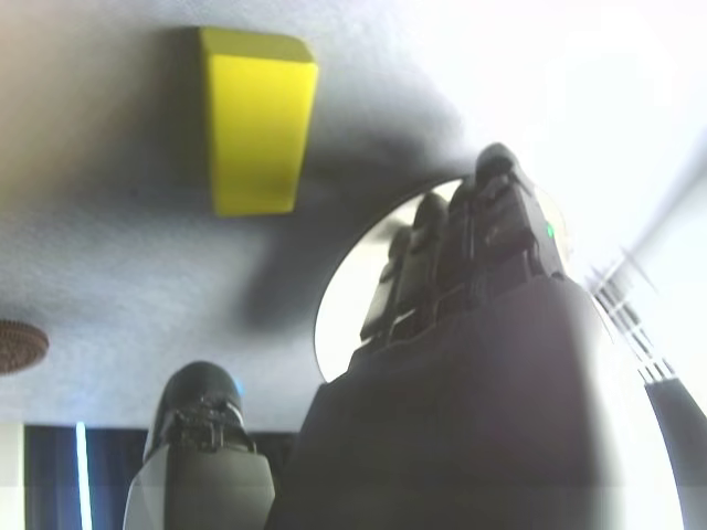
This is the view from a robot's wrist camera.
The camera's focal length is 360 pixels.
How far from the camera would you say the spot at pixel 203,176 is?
5.3 inches
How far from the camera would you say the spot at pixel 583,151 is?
9.2 inches
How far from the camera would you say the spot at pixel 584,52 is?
6.4 inches
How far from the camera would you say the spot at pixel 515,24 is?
5.3 inches
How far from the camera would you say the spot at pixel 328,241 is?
7.9 inches
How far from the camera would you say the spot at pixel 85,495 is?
17.7 inches
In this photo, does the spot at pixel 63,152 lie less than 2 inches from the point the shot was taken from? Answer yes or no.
No
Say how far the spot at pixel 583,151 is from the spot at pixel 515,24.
5.1 inches
